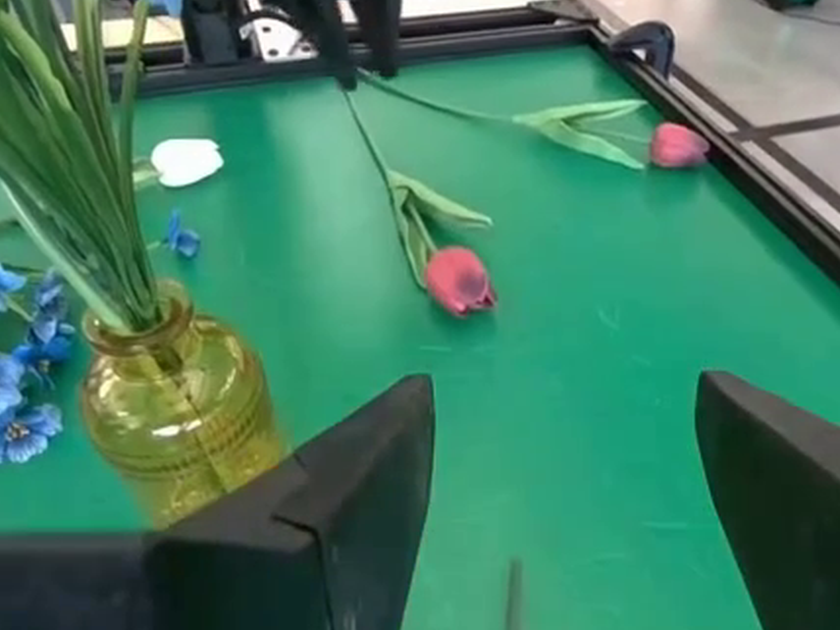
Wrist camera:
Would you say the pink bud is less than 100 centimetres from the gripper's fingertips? Yes.
